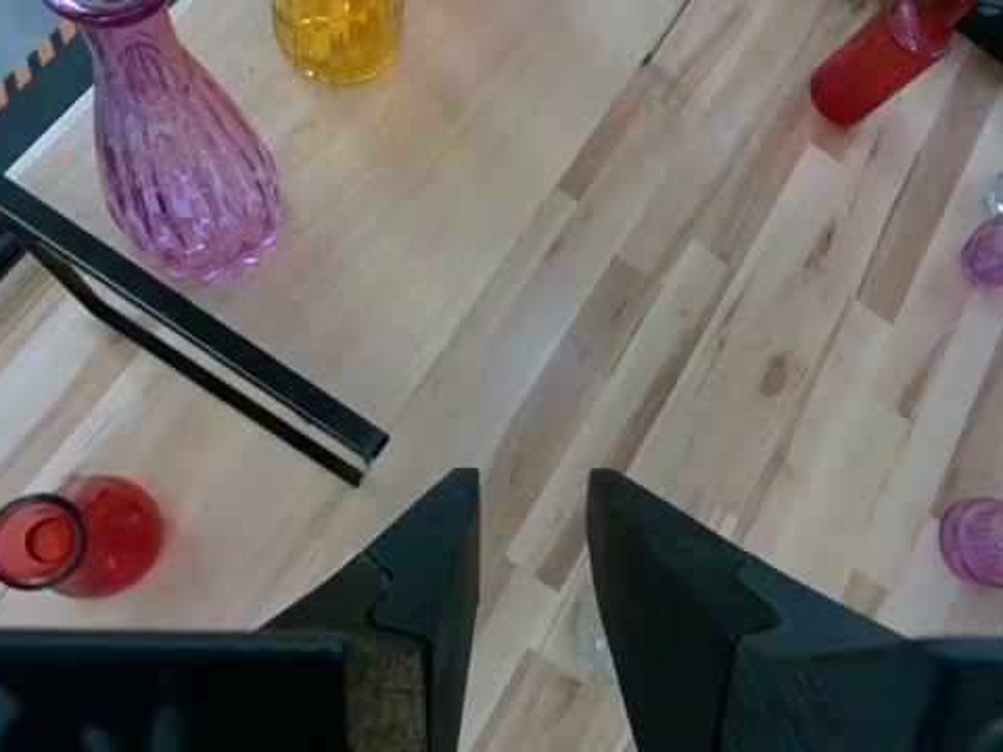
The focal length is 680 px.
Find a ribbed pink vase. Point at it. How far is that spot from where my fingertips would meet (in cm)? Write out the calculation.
Where the fingertips would meet: at (543, 500), depth ~ 11.0 cm
Ribbed pink vase: at (180, 153), depth ~ 23.5 cm
Ahead = object depth - fingertip depth = 23.5 - 11.0 = 12.5 cm
Right of the fingertips ~ -11.5 cm
Down from the fingertips ~ -9.9 cm
Distance = sqrt(ahead**2 + right**2 + down**2) = sqrt(12.5**2 + (-11.5)**2 + (-9.9)**2) = 19.7 cm
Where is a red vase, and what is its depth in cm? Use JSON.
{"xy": [74, 535], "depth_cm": 31.3}
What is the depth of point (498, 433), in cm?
46.1
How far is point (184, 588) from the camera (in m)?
0.404
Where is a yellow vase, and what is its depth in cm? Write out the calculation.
Pixel: (339, 34)
Opposite edges: (278, 41), (398, 41)
Size in pixels = 398 - 278 = 120 px
True size ~ 5.5 cm
Distance from the camera = focal length * true size / size in pixels = 680 * 5.5 / 120 = 31.2 cm
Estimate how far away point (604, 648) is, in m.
0.444
